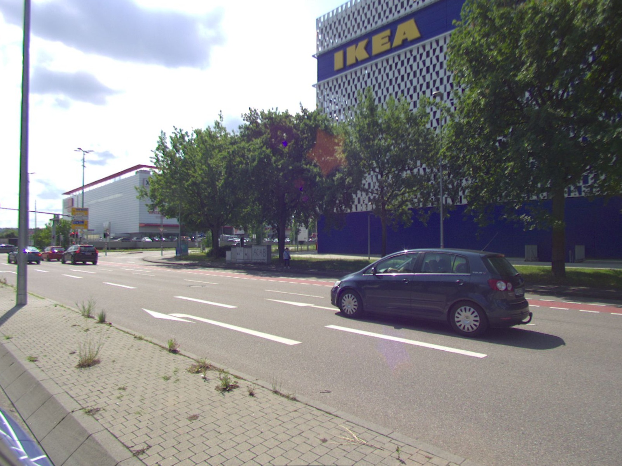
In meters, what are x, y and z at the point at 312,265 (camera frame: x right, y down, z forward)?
(0.10, 2.46, 30.73)

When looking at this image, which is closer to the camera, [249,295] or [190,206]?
[249,295]

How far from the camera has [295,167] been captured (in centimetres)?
2658

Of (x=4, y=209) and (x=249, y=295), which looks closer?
(x=249, y=295)

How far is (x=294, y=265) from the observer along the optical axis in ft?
102

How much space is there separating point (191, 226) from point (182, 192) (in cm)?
1581

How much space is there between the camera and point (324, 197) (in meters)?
27.8

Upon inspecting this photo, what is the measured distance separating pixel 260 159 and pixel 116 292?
52.1 ft

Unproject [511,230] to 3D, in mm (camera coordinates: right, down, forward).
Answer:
(17068, -198, 32912)

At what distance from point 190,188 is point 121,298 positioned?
986 inches

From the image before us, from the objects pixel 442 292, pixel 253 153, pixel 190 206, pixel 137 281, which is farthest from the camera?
pixel 190 206

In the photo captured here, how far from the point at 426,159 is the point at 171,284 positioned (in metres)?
17.8

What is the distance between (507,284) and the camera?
6341mm

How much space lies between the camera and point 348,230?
45167 millimetres

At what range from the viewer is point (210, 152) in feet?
127

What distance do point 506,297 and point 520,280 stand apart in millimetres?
354

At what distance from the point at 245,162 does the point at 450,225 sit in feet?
67.0

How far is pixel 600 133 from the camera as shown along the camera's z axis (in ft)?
44.0

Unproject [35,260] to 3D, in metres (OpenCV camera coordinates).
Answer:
(-22.38, 2.15, 31.73)

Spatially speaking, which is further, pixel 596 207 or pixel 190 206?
pixel 190 206

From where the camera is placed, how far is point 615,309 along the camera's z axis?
1071 centimetres

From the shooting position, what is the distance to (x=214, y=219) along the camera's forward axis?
130ft

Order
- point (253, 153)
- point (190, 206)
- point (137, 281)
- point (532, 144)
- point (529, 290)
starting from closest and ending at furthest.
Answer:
point (529, 290)
point (532, 144)
point (137, 281)
point (253, 153)
point (190, 206)
